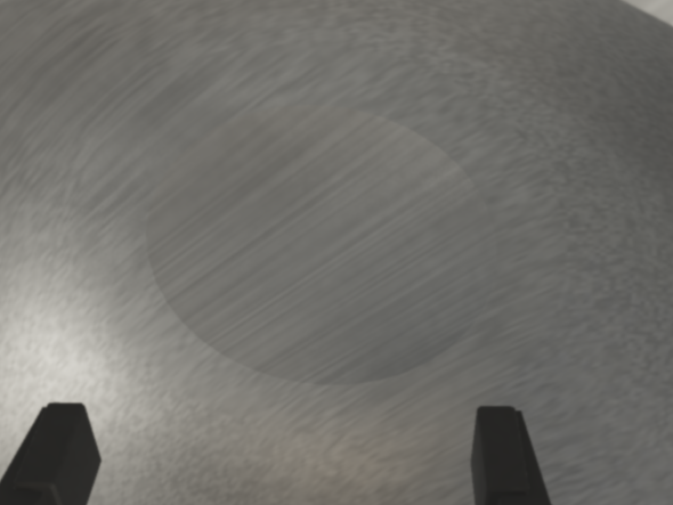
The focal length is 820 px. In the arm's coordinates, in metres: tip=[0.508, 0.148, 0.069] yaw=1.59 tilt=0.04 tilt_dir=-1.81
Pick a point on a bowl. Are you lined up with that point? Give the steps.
Bowl: at (362, 241)
Going straight down, the gripper lands at: (313, 252)
Gap right in the picture ≈ 0.011 m
Gap up in the picture ≈ 0.004 m
Picture right, in the arm's axes = (cos(yaw), sin(yaw)) = (cos(1.59), sin(1.59)) = (-0.019, 1.000)
Picture up, in the arm's axes = (-sin(yaw), cos(yaw)) = (-1.000, -0.019)
Move = gap right × picture right + gap up × picture up = 0.011 × (-0.019, 1.000) + 0.004 × (-1.000, -0.019) = (-0.004, 0.011) m
Goal = tip + move = (0.508, 0.148) + (-0.004, 0.011) = (0.504, 0.159) m
Length of the move = √((-0.004)² + 0.011²) = 0.012 m
Lined up (within 0.02 m)? 0.012 < 0.02, so yes
